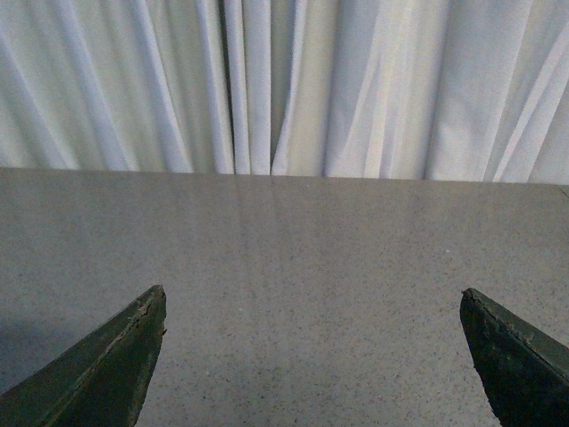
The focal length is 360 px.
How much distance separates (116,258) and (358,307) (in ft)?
1.07

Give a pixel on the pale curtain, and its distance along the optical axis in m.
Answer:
[293,88], 0.584 m

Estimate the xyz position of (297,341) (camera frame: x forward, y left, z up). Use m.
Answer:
(0.355, -0.013, -0.129)

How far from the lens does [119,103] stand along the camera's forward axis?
0.68m

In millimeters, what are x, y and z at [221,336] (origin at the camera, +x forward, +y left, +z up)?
(363, 64, -126)

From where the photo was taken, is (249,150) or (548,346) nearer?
(548,346)

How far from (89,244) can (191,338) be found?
25.6 centimetres

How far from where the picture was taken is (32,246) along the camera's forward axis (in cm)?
51.2

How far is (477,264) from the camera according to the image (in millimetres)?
448

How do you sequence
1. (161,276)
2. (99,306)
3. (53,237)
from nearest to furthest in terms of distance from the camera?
1. (99,306)
2. (161,276)
3. (53,237)

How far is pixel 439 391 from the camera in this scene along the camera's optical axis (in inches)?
12.02

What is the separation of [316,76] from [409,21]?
157mm

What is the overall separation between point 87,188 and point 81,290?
12.28 inches

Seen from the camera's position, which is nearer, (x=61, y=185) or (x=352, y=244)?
(x=352, y=244)

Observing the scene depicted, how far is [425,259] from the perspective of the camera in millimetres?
461

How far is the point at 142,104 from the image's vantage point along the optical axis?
0.68m

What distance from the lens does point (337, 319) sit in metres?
0.38

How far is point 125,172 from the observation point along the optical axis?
72.7 centimetres
